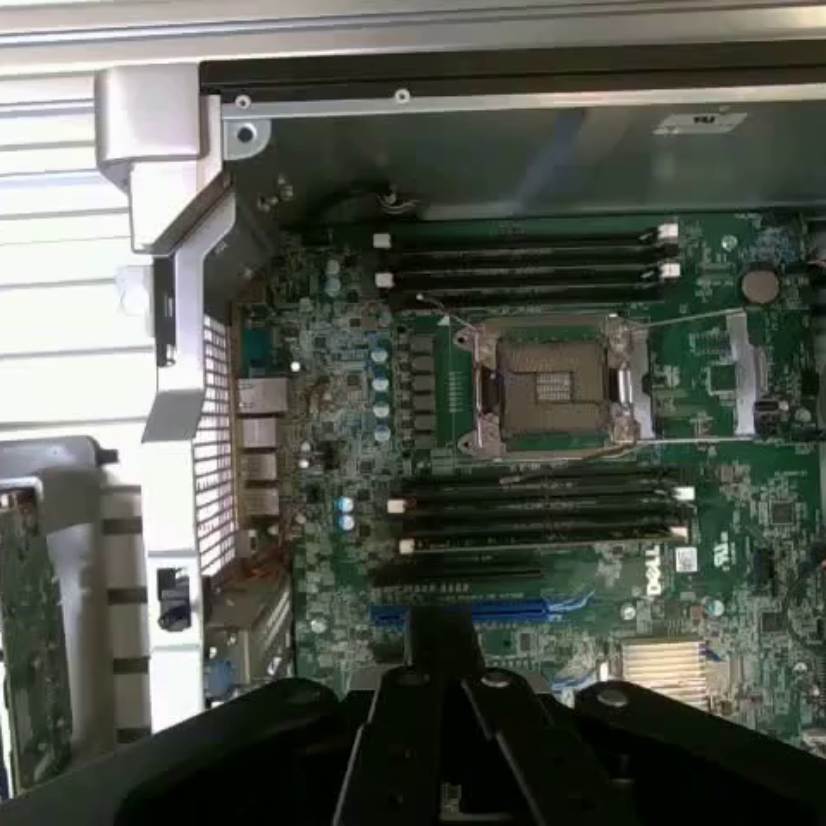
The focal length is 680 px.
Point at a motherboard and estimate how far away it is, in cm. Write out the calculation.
Pixel: (544, 425)
Edges: (522, 220), (533, 671)
Apparent span = sqrt((533 - 522)**2 + (671 - 220)**2) = 451 px
Real span ~ 23.9 cm
Distance from the camera = focal length * real span / apparent span = 680 * 23.9 / 451 = 36.0 cm
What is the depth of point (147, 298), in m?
0.224
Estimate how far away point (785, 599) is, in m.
0.355
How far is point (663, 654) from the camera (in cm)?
35.2
